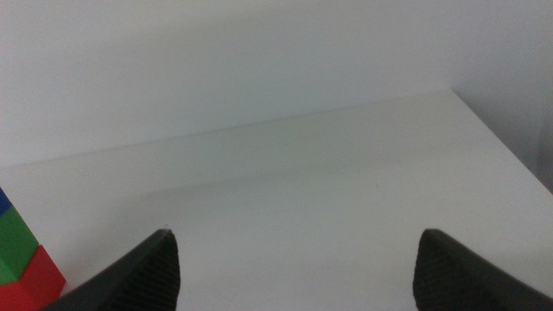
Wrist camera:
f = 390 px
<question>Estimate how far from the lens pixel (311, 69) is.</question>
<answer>24.2in.</answer>
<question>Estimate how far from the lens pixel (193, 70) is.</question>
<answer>24.3in.</answer>
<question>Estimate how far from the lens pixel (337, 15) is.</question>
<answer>22.6in.</answer>
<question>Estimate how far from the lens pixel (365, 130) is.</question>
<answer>21.9in.</answer>
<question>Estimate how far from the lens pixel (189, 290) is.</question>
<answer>14.0in.</answer>
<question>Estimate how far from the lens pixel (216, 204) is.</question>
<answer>18.6in.</answer>
